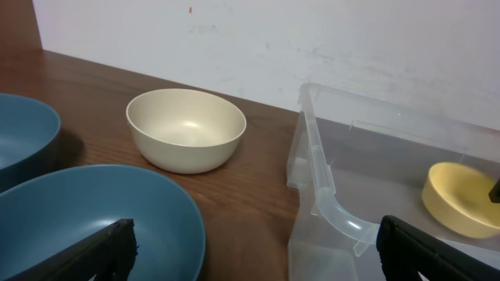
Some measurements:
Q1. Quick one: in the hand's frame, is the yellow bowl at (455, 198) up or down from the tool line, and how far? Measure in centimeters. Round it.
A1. 16 cm down

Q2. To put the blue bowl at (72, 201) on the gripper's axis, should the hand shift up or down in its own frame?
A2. down

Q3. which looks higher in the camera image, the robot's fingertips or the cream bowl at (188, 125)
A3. the cream bowl at (188, 125)

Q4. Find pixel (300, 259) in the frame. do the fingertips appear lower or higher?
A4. higher

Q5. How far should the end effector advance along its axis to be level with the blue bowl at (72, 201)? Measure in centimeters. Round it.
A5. 12 cm

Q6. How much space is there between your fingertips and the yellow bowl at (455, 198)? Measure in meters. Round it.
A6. 0.40 m

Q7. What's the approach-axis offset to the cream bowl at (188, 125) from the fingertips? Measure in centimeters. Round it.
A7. 33 cm

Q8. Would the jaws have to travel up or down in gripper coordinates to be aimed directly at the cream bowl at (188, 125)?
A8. down

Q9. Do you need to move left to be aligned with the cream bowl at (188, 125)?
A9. yes

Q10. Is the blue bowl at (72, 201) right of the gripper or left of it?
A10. left

